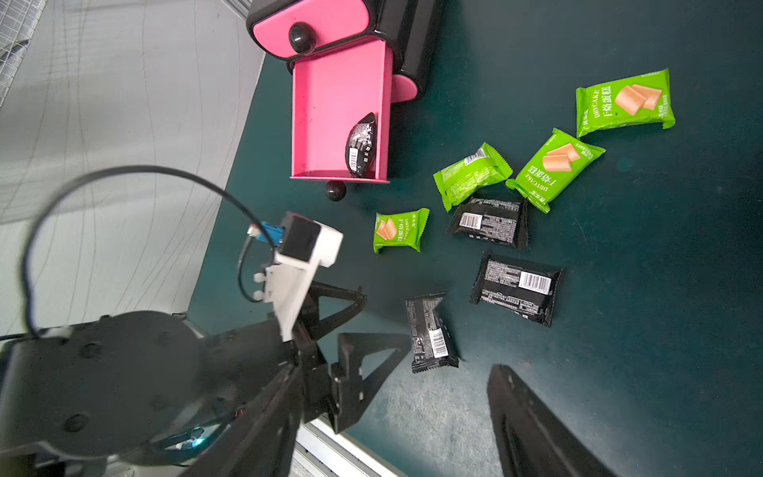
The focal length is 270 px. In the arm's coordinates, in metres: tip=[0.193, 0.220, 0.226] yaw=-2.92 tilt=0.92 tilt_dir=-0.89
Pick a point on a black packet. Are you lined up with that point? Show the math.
Black packet: at (515, 284)
Spot straight below the gripper: (499, 351)
Gap right in the image ≈ 0.024 m
Gap up in the image ≈ 0.062 m
Image right, in the arm's axes = (cos(yaw), sin(yaw)) = (cos(-2.92), sin(-2.92)) = (-0.976, -0.220)
Image up, in the arm's axes = (-sin(yaw), cos(yaw)) = (0.220, -0.976)
Move = gap right · image right + gap up · image up = 0.024 · (-0.976, -0.220) + 0.062 · (0.220, -0.976) = (-0.010, -0.066) m
New position = tip + move = (0.193, 0.220) + (-0.010, -0.066) = (0.183, 0.154) m
Distance to move = √((-0.010)² + (-0.066)²) = 0.067 m
Lined up (within 0.02 m)? 0.067 ≥ 0.02, so no
